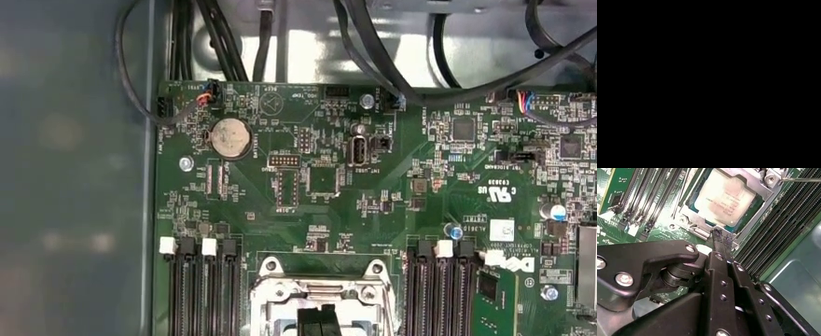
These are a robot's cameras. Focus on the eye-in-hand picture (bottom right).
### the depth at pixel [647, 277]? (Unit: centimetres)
9.4

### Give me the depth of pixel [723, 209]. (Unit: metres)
0.174

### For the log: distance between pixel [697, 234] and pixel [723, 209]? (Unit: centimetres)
3.5

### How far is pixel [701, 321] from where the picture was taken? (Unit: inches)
2.8

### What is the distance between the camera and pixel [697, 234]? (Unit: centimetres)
18.8

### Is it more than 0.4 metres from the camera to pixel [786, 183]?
No.

